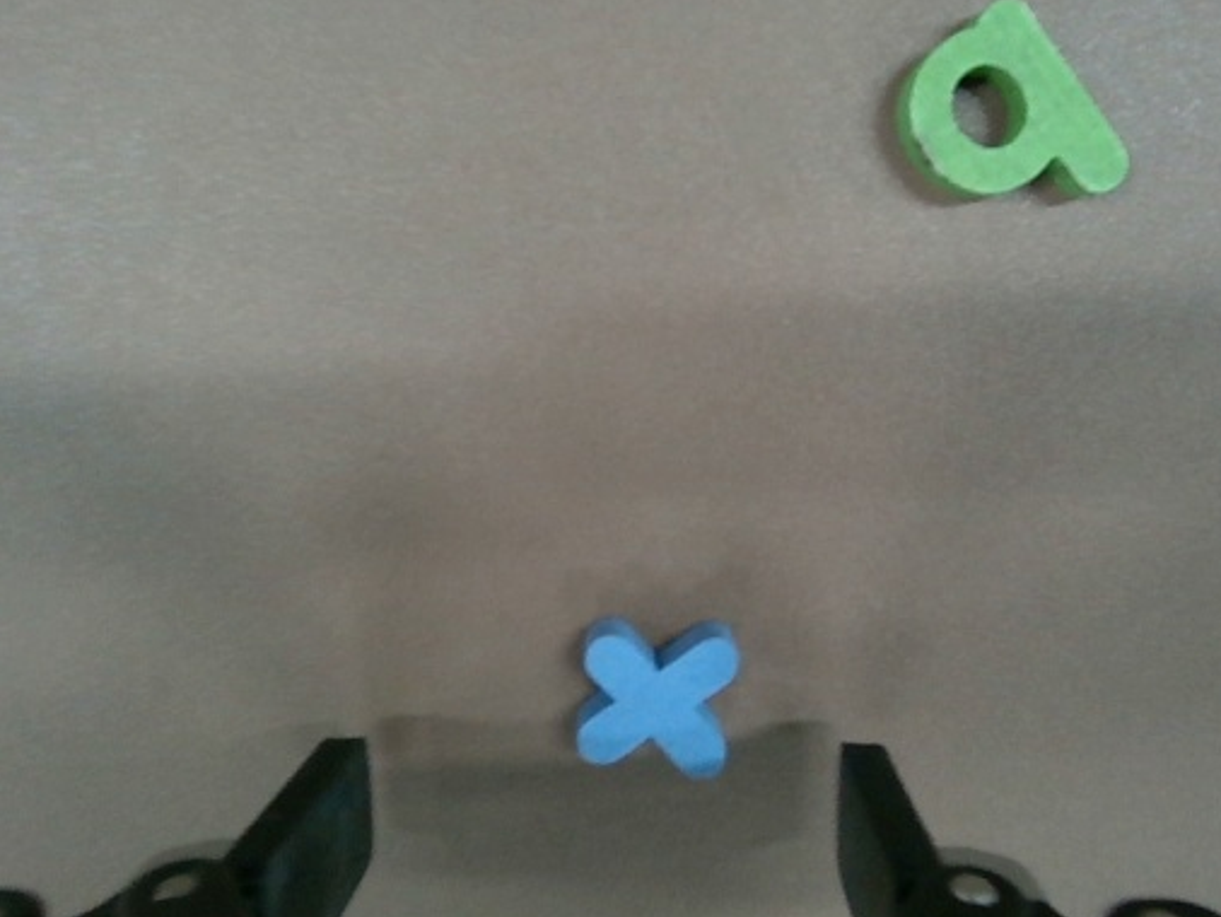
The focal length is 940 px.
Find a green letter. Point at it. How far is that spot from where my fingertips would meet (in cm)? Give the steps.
Where the fingertips would meet: pixel (602, 808), depth ≈ 16.4 cm
Green letter: pixel (1058, 129), depth ≈ 13.3 cm
Ahead = object depth - fingertip depth = 13.3 - 16.4 = -3.1 cm
Right of the fingertips ≈ 6.7 cm
Down from the fingertips ≈ -10.9 cm
Distance = √(ahead² + right² + down²) = √((-3.1)² + 6.7² + (-10.9)²) = 13.2 cm
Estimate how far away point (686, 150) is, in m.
0.139
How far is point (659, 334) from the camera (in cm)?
14.4
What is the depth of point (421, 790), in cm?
15.5
